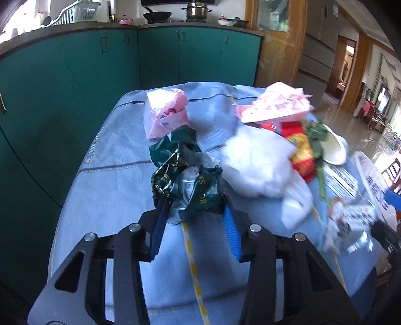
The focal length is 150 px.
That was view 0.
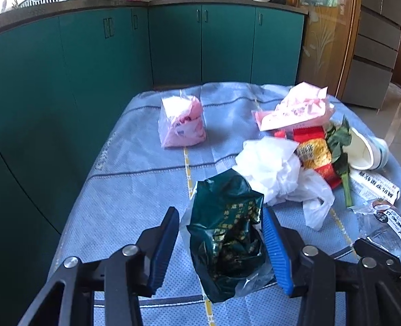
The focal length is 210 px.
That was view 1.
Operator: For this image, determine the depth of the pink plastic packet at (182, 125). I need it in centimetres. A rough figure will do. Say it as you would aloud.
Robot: twenty-seven centimetres
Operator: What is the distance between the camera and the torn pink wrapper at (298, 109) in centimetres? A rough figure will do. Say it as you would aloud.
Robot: twenty-four centimetres
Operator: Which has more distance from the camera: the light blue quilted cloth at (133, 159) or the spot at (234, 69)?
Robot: the spot at (234, 69)
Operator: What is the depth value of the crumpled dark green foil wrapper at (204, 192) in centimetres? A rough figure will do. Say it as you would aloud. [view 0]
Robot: eleven centimetres
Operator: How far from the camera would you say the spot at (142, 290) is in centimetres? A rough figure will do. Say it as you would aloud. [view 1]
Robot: six centimetres
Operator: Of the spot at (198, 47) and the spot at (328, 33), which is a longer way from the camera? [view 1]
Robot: the spot at (198, 47)
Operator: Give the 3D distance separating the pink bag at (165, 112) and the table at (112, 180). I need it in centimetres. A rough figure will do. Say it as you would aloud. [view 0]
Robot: eleven centimetres
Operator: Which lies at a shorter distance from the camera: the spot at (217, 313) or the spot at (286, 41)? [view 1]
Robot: the spot at (217, 313)
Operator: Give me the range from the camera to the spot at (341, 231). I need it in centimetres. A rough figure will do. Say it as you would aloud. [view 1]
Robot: eighteen centimetres
